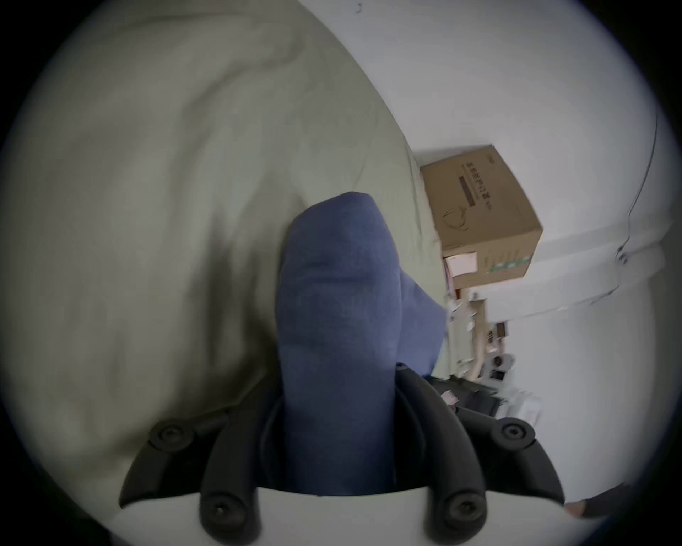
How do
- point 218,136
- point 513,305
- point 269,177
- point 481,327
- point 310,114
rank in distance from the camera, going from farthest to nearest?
point 513,305 > point 481,327 > point 310,114 > point 269,177 > point 218,136

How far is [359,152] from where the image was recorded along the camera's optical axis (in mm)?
216

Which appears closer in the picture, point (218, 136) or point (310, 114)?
point (218, 136)

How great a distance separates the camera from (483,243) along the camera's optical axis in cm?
70.2

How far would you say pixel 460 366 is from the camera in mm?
650

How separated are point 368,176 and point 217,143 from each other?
0.606 feet

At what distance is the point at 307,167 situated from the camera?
0.414 feet

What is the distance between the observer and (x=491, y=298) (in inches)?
83.26

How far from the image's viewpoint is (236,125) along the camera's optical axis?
0.262 ft

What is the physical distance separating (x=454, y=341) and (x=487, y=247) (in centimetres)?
42.6

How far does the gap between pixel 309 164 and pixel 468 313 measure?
0.967m

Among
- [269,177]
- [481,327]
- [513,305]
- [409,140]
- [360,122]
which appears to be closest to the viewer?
[269,177]

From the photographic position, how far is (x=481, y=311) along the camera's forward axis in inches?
59.51

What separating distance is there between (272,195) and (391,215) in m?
0.197

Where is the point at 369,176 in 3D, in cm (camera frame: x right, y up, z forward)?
(3.4, 11.7, 22.5)

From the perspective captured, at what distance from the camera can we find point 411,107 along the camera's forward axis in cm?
71.7

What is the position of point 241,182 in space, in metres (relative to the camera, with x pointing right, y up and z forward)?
(-0.047, 0.044, 0.083)

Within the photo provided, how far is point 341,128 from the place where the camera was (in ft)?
0.630

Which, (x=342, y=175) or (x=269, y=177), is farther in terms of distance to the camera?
(x=342, y=175)

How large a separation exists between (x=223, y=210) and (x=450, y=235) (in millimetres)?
914

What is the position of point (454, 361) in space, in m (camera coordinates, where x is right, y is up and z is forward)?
(0.440, -0.339, 0.656)

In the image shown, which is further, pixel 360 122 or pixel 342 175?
pixel 360 122

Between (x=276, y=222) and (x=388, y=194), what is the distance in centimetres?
22.6
